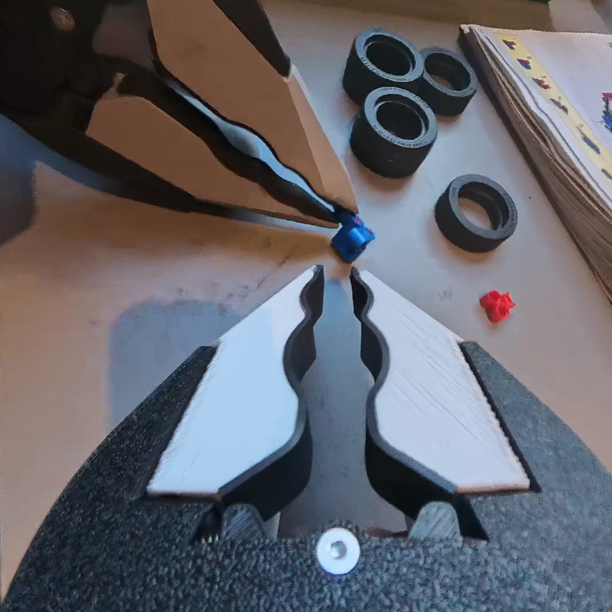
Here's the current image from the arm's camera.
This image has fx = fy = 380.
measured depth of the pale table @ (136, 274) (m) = 0.162
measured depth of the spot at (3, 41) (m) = 0.118
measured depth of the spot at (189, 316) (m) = 0.159
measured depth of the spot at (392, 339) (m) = 0.096
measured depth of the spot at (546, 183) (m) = 0.225
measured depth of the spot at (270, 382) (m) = 0.086
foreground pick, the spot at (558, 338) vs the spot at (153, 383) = spot at (153, 383)
